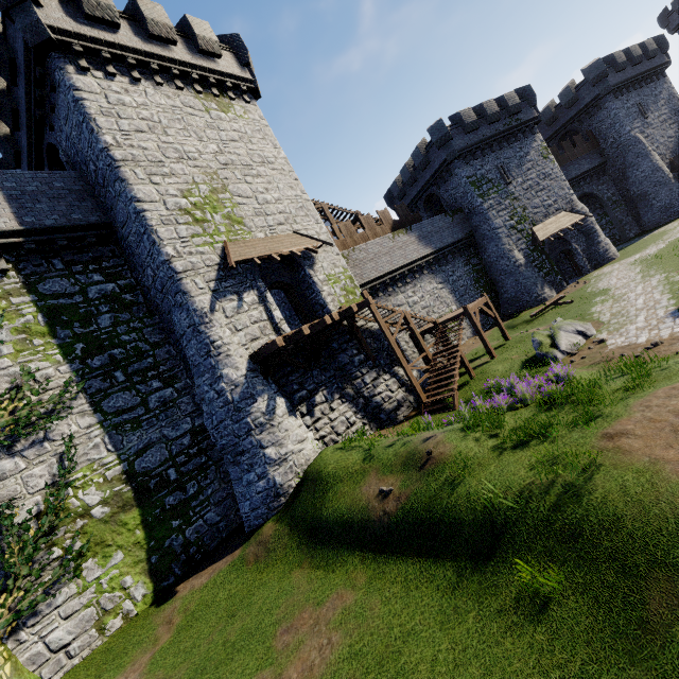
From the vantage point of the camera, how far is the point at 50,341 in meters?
12.2

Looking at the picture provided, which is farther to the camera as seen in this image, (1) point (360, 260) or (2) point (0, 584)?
(1) point (360, 260)

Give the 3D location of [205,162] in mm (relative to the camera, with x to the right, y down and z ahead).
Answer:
(-6239, -8211, 15781)

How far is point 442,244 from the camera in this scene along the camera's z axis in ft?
90.1

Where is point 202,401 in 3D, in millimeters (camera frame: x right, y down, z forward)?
(-5536, 2501, 13680)

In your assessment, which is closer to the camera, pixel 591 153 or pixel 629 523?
pixel 629 523

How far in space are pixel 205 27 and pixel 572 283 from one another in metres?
31.4

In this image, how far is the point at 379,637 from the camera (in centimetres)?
624

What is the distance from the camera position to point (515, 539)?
6047 mm

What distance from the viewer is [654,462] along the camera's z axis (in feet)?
18.0

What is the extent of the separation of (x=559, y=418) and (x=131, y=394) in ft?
47.0

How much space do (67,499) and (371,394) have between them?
12.1 metres

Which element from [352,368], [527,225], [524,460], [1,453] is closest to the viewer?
[524,460]

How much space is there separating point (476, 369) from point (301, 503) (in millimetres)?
11512

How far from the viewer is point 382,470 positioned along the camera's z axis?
10172 millimetres

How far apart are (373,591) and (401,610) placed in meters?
0.99

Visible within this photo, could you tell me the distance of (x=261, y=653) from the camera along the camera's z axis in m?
7.39

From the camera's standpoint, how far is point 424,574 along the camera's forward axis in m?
6.94

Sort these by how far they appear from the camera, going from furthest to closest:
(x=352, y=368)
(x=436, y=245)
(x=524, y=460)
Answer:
(x=436, y=245), (x=352, y=368), (x=524, y=460)

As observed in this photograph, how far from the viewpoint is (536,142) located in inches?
1198

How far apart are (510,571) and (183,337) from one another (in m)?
12.5

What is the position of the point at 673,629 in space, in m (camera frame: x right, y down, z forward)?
(3.66, 3.19, 3.73)

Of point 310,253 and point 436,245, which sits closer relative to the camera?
point 310,253
